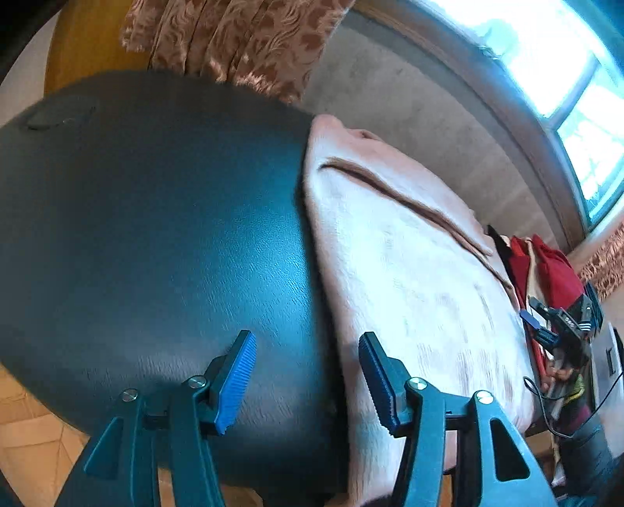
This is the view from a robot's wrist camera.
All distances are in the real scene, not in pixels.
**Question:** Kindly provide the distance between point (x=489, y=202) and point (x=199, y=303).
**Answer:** 0.912m

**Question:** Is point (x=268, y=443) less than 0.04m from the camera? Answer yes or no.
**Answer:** no

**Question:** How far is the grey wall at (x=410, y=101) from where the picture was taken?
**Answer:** 0.485m

